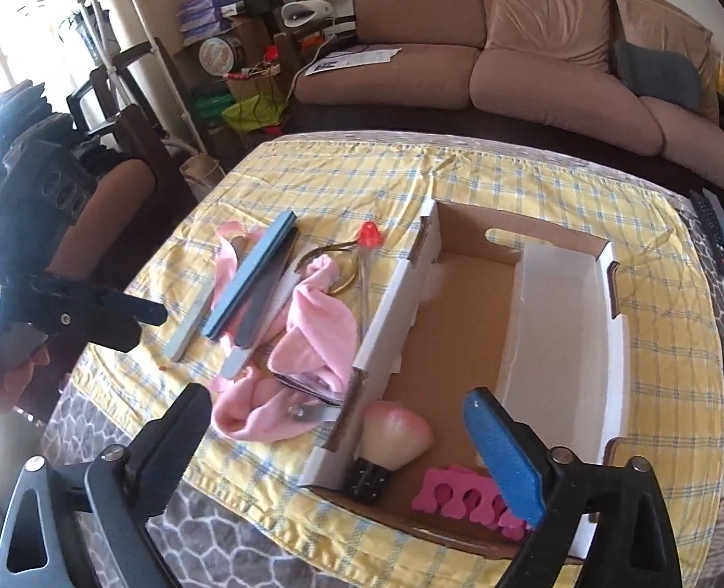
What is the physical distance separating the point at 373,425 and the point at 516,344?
112 mm

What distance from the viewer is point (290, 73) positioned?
3.139 ft

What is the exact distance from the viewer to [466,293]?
0.28m

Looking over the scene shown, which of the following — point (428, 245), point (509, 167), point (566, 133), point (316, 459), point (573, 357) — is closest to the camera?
point (316, 459)

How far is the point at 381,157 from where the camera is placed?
1.448 feet

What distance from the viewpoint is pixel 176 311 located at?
1.087ft

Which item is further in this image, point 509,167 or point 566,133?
point 566,133

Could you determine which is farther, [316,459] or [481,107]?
[481,107]

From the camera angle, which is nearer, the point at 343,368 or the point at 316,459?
the point at 316,459

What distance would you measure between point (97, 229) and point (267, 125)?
2.777 ft

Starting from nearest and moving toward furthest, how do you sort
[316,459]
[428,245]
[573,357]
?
1. [316,459]
2. [573,357]
3. [428,245]

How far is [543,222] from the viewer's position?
0.24 metres

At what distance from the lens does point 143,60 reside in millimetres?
989

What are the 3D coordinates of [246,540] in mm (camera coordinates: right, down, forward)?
(-83, 189, 179)

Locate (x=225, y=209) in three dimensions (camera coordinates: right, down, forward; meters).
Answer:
(-0.200, -0.126, 0.433)

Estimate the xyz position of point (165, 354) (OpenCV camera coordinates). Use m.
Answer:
(-0.205, 0.064, 0.288)

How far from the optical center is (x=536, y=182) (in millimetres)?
363

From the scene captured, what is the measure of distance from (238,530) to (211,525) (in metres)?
0.03

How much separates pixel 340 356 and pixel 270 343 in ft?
0.24

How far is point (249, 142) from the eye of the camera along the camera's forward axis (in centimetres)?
131.2

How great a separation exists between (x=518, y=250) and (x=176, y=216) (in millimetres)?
960

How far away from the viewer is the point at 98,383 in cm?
28.2

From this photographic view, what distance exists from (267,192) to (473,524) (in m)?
0.46
